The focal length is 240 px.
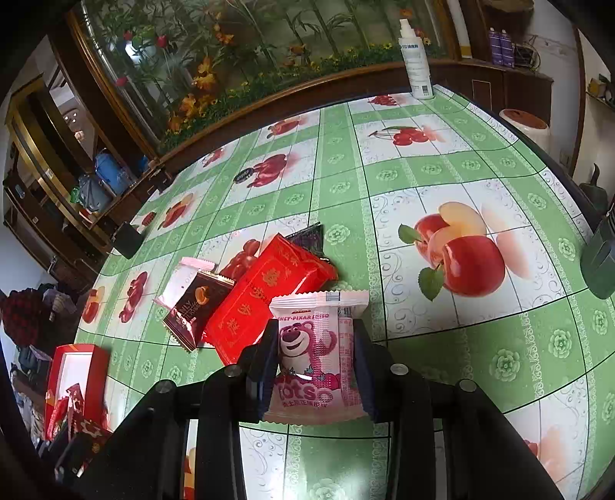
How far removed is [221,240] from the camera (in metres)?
0.258

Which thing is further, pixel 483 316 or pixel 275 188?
pixel 275 188

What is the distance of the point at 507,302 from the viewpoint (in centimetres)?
11.3

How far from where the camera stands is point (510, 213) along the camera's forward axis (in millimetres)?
146

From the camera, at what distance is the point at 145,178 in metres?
1.142

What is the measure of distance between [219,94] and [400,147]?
117.3 cm

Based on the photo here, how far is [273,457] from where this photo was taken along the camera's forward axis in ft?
0.356

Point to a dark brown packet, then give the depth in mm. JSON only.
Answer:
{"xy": [198, 308], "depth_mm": 187}

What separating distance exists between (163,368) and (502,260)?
30.0 centimetres

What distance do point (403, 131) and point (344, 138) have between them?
0.283ft

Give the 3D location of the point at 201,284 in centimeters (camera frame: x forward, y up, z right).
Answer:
(20.5, -1.8, -10.5)

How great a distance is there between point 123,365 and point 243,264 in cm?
20.9

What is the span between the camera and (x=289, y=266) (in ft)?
0.508

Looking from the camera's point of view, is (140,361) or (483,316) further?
(140,361)

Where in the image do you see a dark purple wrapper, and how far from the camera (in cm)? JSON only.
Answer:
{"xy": [308, 239], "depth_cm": 20.3}

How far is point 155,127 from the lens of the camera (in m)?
1.028

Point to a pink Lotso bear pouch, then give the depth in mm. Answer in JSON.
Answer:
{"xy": [317, 354], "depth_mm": 93}

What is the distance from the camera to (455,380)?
0.335 ft

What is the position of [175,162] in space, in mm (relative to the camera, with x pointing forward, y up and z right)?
(1149, 614, -831)

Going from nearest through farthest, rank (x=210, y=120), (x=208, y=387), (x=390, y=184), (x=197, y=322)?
(x=208, y=387), (x=197, y=322), (x=390, y=184), (x=210, y=120)
